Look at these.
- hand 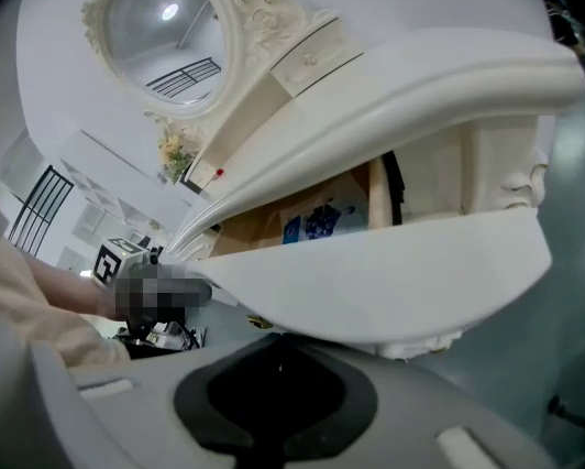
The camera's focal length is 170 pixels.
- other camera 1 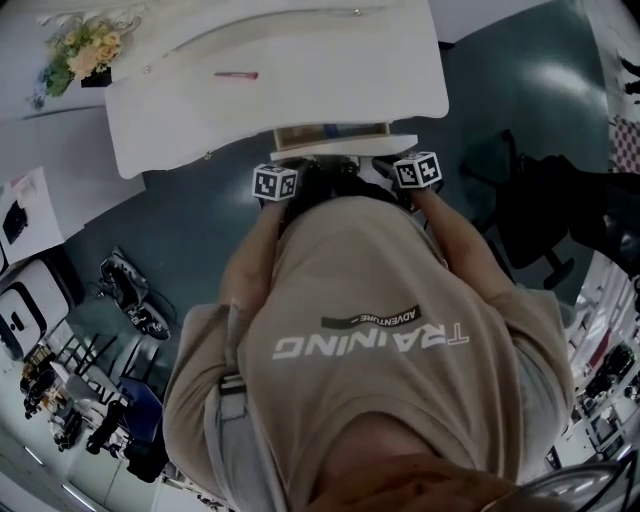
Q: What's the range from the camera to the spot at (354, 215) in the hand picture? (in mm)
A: 214mm.
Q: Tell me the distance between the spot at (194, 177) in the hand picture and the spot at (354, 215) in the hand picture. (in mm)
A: 700mm.
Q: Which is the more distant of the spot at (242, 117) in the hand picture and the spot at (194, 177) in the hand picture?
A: The spot at (194, 177) in the hand picture.
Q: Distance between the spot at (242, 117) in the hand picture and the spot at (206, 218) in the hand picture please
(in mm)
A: 357mm.
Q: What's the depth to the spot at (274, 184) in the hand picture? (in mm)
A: 131mm.
